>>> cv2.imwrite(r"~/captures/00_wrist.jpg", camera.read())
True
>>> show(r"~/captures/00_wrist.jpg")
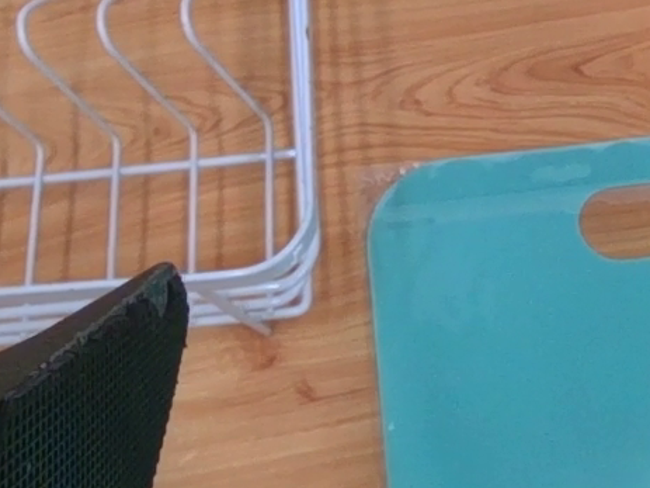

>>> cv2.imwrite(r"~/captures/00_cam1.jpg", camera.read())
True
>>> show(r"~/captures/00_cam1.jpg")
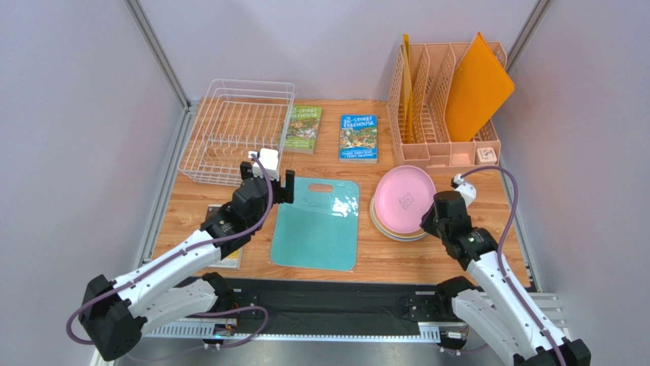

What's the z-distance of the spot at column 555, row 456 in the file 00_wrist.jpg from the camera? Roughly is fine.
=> 13 inches.
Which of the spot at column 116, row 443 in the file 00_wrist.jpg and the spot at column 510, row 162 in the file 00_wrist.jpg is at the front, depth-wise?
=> The spot at column 116, row 443 in the file 00_wrist.jpg is closer to the camera.
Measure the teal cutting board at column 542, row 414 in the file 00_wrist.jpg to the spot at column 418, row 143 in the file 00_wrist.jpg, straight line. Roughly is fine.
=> Just about 5 inches.
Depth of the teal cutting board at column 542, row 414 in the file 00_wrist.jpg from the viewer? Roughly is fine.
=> That's 13 inches.
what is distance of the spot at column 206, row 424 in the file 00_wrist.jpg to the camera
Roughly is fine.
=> Maybe 14 inches.
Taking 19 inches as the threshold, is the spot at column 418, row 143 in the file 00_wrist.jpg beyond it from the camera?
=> no
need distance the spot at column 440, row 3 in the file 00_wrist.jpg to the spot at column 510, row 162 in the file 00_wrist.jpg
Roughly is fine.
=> They're about 3 inches apart.
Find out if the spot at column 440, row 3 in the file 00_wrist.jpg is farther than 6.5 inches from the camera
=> yes
